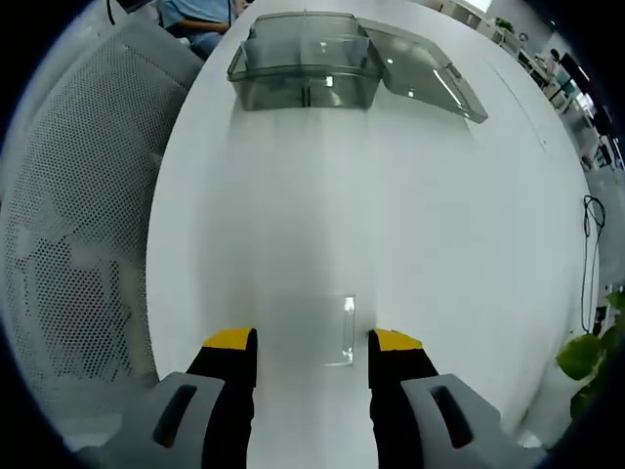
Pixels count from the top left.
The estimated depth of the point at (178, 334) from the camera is 117 mm.
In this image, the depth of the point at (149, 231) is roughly 131 mm.
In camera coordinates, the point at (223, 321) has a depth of 120 mm.
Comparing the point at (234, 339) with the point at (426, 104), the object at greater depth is the point at (426, 104).
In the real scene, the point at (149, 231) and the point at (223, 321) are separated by 97 mm, point to point.
